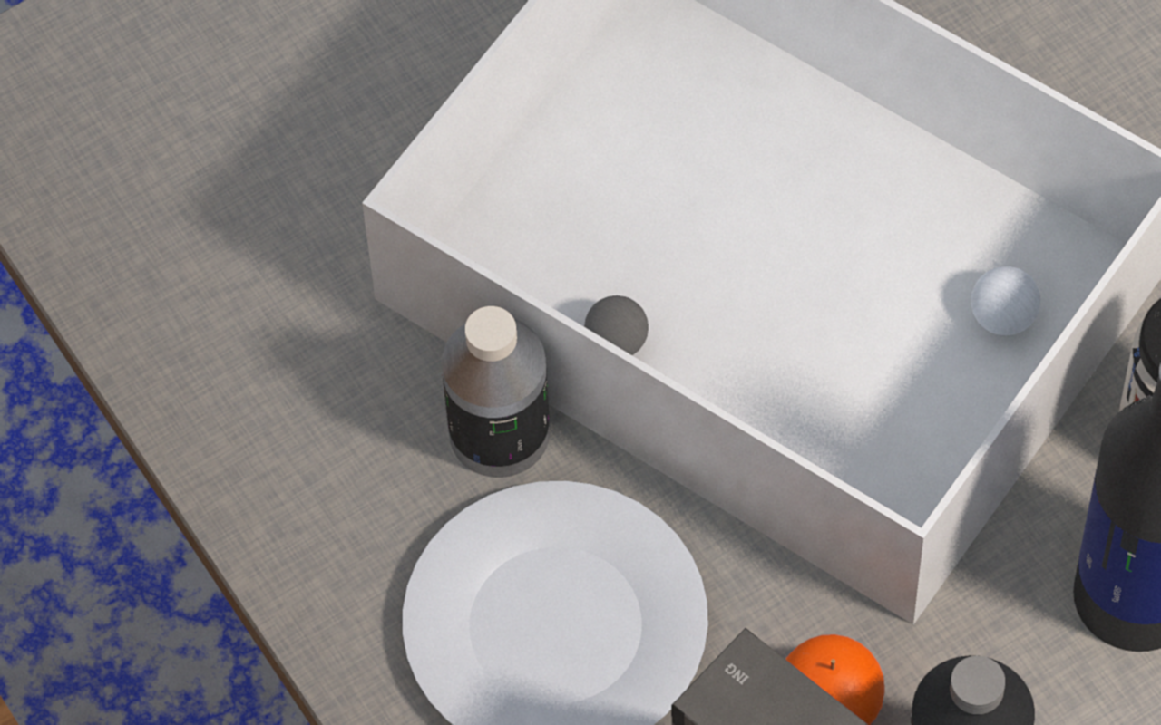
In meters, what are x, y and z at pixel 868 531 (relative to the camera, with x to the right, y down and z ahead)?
(0.168, 0.099, 2.427)

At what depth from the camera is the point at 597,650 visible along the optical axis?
248.6 centimetres

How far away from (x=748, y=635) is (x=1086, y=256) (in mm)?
437

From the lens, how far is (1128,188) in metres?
2.555

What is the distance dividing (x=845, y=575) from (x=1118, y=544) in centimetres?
19.6

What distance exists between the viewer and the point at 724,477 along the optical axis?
2.493 metres

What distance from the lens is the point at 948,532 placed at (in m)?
2.440

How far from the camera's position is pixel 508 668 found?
248.1 cm

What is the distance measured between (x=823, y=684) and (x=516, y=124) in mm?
452

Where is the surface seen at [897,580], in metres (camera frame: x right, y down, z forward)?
(0.188, 0.129, 2.457)

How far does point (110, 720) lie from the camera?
331.0 cm

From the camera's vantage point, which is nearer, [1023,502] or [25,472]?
[1023,502]

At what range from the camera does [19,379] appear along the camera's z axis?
3457 millimetres

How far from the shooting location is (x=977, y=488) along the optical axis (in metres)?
2.447

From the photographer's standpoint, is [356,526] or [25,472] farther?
[25,472]

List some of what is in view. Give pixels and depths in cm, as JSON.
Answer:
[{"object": "bottle", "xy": [496, 394], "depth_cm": 246.0}, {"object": "ball", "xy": [1005, 301], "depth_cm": 254.8}]

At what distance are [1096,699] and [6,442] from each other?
124.6cm

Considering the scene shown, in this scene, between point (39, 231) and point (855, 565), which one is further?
point (39, 231)
